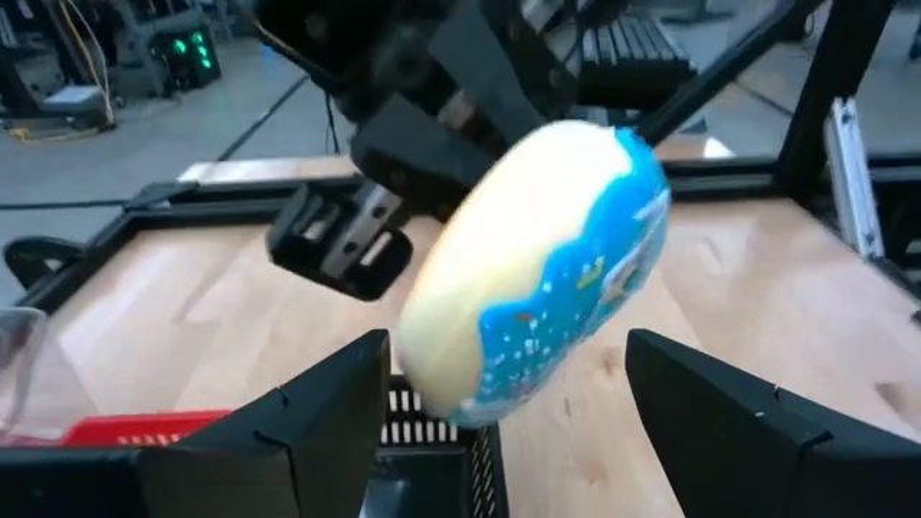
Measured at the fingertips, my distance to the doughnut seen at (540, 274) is 3.6 cm.
